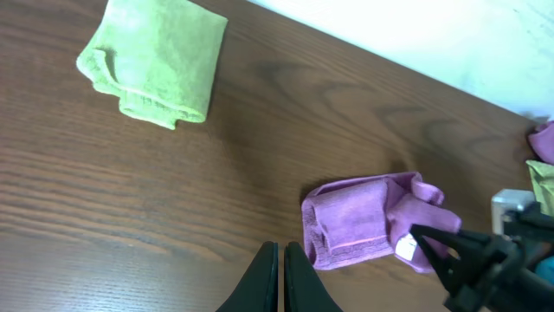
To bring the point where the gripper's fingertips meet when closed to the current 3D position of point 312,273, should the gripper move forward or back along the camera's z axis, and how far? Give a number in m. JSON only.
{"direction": "back", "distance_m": 0.025}

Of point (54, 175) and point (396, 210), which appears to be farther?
point (396, 210)

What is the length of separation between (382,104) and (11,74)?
480mm

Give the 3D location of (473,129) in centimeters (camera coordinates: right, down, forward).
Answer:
(36.7, -5.1, 52.6)

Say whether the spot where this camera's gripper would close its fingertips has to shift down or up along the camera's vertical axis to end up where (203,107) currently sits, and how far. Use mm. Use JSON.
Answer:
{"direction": "up", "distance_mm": 91}

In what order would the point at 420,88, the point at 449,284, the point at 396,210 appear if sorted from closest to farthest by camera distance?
the point at 449,284 → the point at 396,210 → the point at 420,88

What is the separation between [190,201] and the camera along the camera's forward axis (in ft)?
1.090

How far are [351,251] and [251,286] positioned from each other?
0.352 m

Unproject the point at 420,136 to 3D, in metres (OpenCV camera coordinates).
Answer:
(0.239, -0.034, 0.475)

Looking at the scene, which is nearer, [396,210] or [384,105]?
[396,210]

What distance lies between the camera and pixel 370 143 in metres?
0.437

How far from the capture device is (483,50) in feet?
1.485

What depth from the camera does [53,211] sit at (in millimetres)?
285

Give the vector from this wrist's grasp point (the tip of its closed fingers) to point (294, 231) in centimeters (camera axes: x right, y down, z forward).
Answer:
(2.1, 6.5, 27.4)

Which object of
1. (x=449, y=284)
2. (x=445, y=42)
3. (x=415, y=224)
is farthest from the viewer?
(x=445, y=42)

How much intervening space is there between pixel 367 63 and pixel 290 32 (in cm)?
14.0

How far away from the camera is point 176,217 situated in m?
0.323

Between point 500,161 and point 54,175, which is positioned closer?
point 54,175

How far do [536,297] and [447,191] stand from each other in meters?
0.236

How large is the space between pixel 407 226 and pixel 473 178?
9.40 inches

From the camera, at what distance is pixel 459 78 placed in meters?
0.517

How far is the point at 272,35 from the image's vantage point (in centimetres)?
41.1

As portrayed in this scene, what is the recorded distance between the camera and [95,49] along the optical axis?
0.277m

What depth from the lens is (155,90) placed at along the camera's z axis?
0.988 ft

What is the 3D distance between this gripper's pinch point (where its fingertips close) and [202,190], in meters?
0.260

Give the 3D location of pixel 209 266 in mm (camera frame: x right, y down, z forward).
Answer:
(-82, 128, 326)

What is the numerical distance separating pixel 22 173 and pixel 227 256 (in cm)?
22.8
